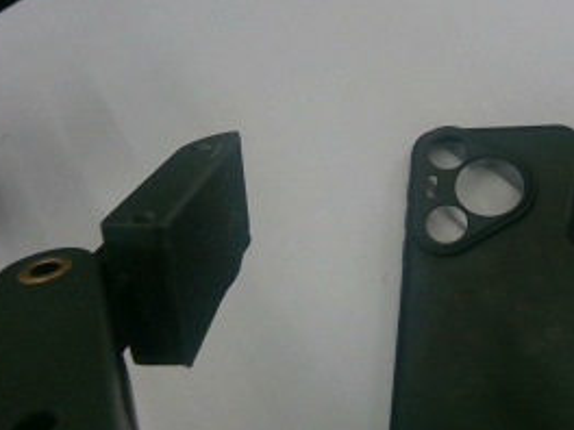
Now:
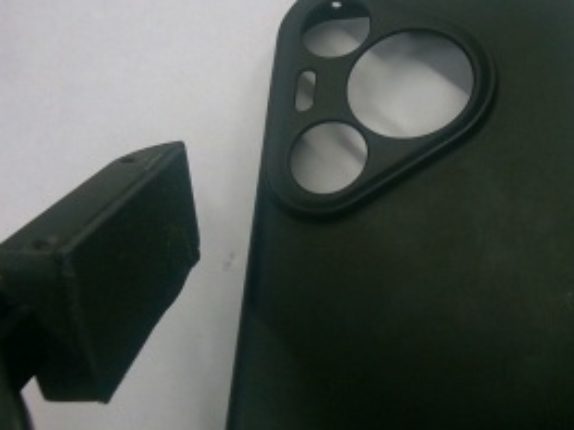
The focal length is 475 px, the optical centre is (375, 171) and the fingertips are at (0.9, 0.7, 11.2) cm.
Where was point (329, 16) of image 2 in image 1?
[443, 144]
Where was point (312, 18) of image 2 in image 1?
[433, 145]
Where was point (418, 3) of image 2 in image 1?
[493, 140]
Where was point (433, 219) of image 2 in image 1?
[503, 259]
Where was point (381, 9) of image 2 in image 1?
[472, 142]
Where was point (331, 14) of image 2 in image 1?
[444, 143]
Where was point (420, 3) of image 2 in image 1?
[494, 140]
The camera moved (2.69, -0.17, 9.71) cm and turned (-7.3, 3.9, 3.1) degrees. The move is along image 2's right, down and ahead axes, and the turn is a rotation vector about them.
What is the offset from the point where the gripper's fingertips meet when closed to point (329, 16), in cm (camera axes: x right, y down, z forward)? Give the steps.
In image 1: (443, 144)
Lens distortion: small
Without the rotation = (443, 144) rotated by (7.3, -3.9, -3.1) degrees = (408, 80)
Parallax in x = 408 - 329 = 79 px
Pixels from centre = 408 - 375 = 33 px
Depth = (focal length × move right - pixels from centre × move ahead) / parallax = (475 × 2.69 - 33 × 9.71) / 79 = (1277.75 - 320.43) / 79 = 957.32 / 79 = 12.1 cm
Right of the camera = (x - centre x) × depth / focal length = (329 - 375) × 12.1 / 475 = -1.2 cm
Down from the camera = (y - centre y) × depth / focal length = (16 - 171) × 12.1 / 475 = -3.9 cm
From the fingertips = (right, down, depth) - fingertips = (-1.2, -3.9, 12.1) - (0.9, 0.7, 11.2) = (-2.1, -4.6, 0.9) cm
Between the fingers? no
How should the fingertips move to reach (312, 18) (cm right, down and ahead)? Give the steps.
In image 1: (433, 145)
Lens distortion: small
Without the rotation = (433, 145) rotated by (7.3, -3.9, -3.1) degrees = (398, 82)
Parallax in x = 398 - 312 = 86 px
Pixels from centre = 398 - 375 = 23 px
Depth = (focal length × move right - pixels from centre × move ahead) / parallax = (475 × 2.69 - 23 × 9.71) / 86 = (1277.75 - 223.33) / 86 = 1054.42 / 86 = 12.3 cm
Right of the camera = (x - centre x) × depth / focal length = (312 - 375) × 12.3 / 475 = -1.6 cm
Down from the camera = (y - centre y) × depth / focal length = (18 - 171) × 12.3 / 475 = -4.0 cm
From the fingertips = (right, down, depth) - fingertips = (-1.6, -4.0, 12.3) - (0.9, 0.7, 11.2) = (-2.5, -4.7, 1.1) cm
Between the fingers? no
